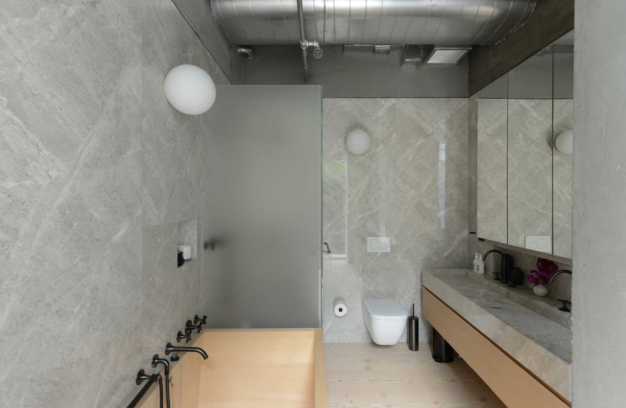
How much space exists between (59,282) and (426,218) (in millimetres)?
2764

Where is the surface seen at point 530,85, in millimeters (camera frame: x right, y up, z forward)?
(1435, 779, 2120)

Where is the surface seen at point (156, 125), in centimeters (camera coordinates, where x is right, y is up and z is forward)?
(-69, 34, 146)

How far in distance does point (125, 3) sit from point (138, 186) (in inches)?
26.4

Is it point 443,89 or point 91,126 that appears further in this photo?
point 443,89

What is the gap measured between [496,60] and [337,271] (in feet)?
7.31

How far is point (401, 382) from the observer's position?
94.8 inches

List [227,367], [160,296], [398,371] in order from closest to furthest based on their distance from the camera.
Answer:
[160,296] → [227,367] → [398,371]

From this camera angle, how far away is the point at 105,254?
1119mm

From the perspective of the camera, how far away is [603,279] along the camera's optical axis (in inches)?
29.3

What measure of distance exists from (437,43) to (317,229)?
5.36 feet

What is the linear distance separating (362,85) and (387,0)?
104 cm

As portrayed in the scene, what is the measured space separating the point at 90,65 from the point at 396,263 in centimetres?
268

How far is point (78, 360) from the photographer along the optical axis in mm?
985

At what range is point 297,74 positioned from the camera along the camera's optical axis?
10.1 ft

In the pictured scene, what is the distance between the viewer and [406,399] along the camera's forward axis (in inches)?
87.2

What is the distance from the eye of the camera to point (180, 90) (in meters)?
1.49

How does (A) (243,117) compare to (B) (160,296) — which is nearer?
(B) (160,296)

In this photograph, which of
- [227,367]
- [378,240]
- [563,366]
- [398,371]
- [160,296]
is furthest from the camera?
[378,240]

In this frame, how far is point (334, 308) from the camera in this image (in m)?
2.99

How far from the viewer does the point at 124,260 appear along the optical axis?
4.05ft

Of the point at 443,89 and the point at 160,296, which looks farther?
the point at 443,89

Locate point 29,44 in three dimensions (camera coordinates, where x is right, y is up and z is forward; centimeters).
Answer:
(-68, 39, 81)
